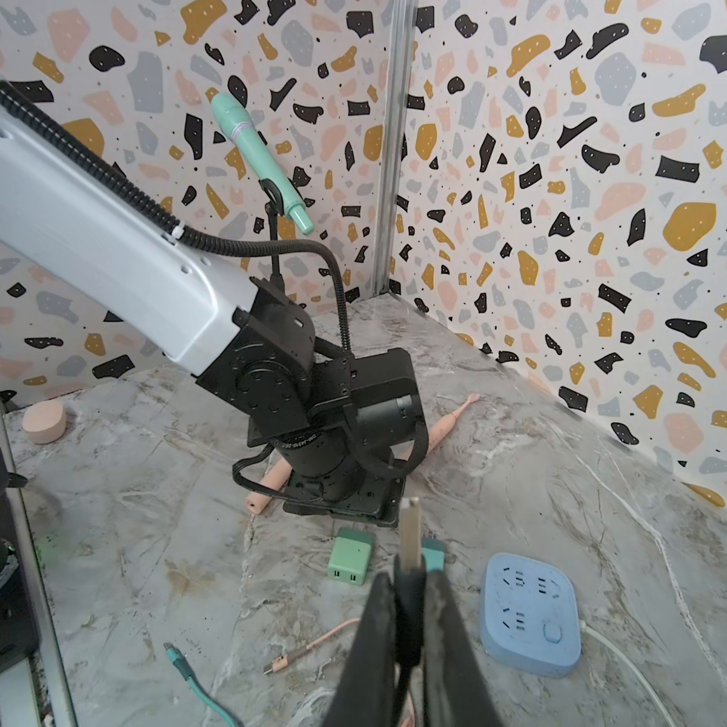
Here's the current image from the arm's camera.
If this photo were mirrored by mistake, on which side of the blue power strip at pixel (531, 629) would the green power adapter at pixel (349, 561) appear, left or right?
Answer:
right
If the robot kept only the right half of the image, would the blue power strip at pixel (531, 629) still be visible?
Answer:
yes
